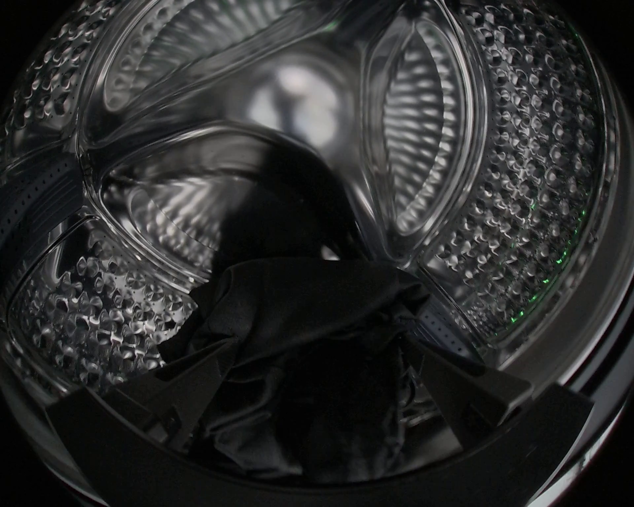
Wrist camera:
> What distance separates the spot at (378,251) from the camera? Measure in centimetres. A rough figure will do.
It's about 23 cm away.
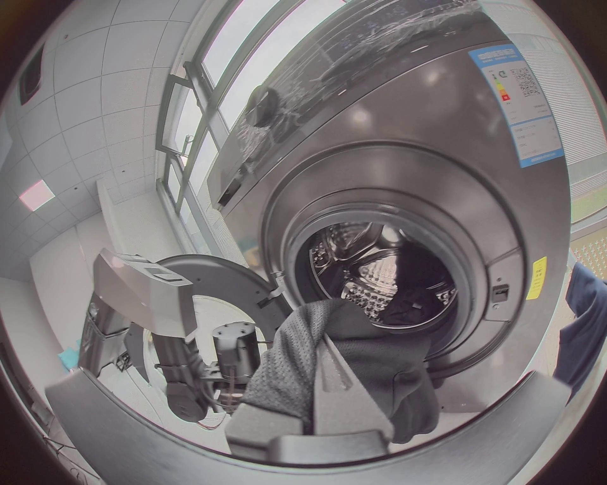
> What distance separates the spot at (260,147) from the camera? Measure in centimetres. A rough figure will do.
It's about 21 cm away.
